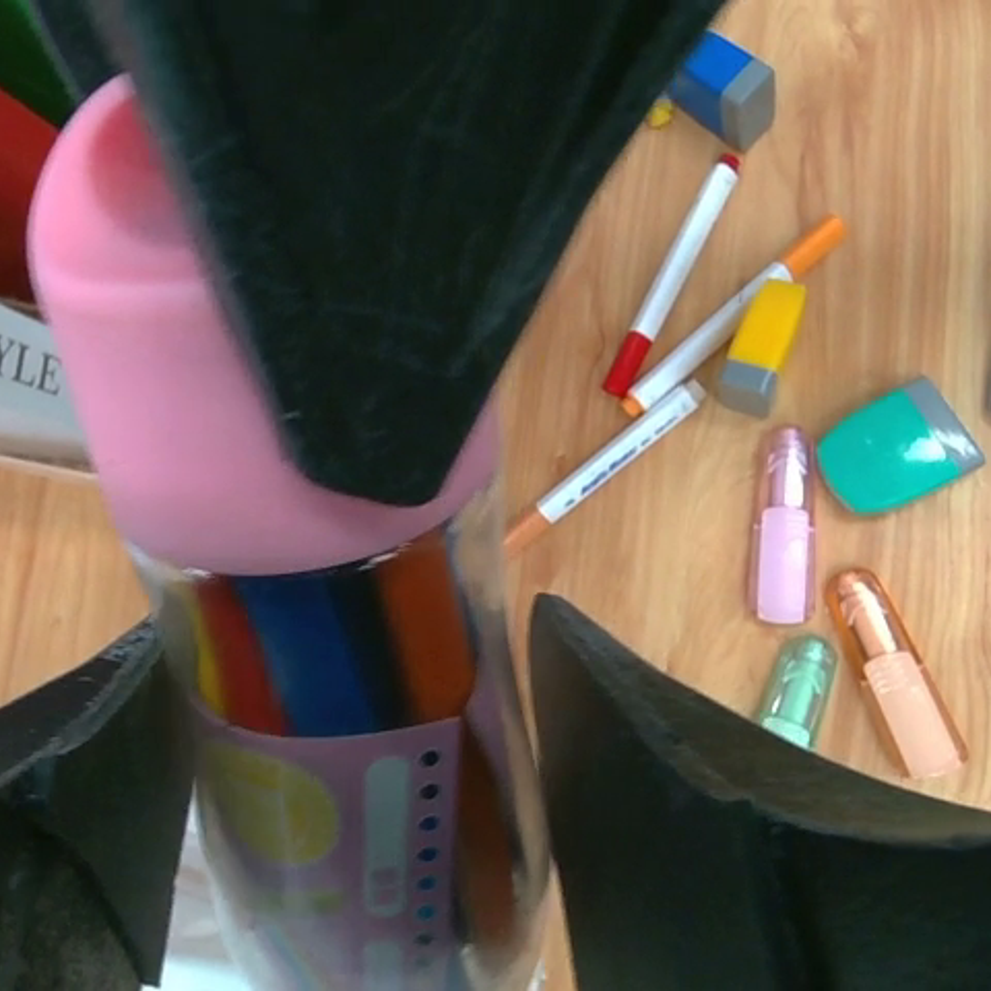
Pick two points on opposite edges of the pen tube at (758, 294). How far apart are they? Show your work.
Physical size ≈ 12.3 cm
Edges: (625, 411), (841, 222)
Size in pixels = √((841 − 625)² + (411 − 222)²) = 287 px
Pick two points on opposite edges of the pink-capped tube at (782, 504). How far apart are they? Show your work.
Physical size ≈ 8.4 cm
Edges: (782, 428), (782, 624)
Size in pixels = 624 − 428 = 196 px
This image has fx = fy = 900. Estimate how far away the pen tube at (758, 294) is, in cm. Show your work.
Depth = focal length × physical size ÷ size in pixels = 900 × 12.3 ÷ 287 = 38.6 cm
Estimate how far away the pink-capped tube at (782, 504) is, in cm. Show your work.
Depth = focal length × physical size ÷ size in pixels = 900 × 8.4 ÷ 196 = 38.6 cm
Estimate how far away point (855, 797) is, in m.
0.07
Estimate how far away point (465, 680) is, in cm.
9.7
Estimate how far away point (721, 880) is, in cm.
6.5
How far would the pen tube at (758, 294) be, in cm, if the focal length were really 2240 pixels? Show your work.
Depth = focal length × physical size ÷ size in pixels = 2240 × 12.3 ÷ 287 = 96.0 cm
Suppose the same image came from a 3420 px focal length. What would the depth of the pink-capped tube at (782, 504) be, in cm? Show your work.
Depth = focal length × physical size ÷ size in pixels = 3420 × 8.4 ÷ 196 = 146.6 cm
